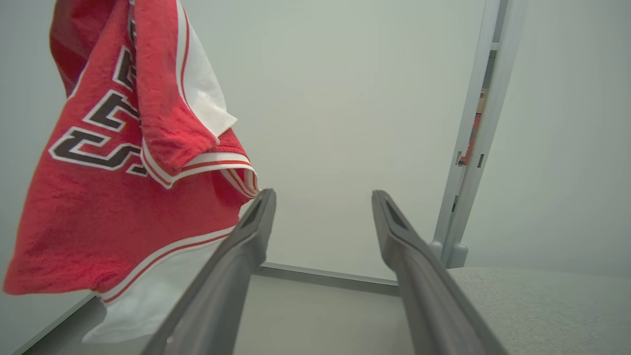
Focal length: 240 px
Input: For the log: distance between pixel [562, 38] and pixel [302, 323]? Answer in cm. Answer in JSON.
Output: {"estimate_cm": 93.9}
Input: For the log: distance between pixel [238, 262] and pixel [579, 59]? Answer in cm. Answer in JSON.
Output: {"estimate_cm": 79.4}
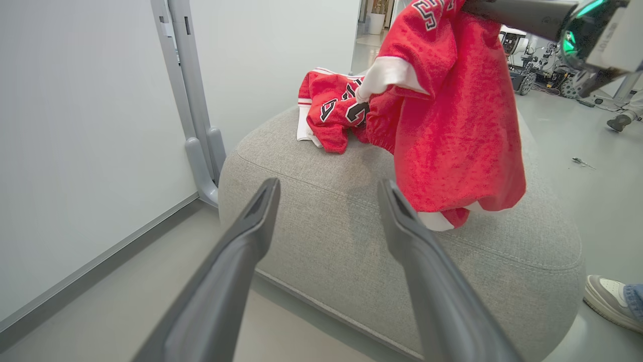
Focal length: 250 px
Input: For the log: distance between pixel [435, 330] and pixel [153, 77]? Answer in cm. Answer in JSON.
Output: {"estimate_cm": 61.5}
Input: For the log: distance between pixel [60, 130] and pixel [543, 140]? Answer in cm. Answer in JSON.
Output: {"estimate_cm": 227.9}
